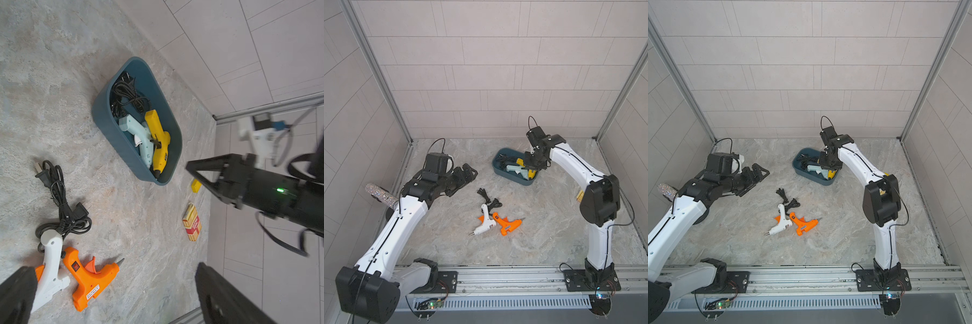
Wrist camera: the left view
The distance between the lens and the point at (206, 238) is 773 mm.
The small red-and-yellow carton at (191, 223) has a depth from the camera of 634 mm.
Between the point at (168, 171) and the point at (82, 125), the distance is 246 mm.
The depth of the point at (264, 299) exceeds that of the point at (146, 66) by 312 mm.
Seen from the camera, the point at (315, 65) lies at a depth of 634 mm.
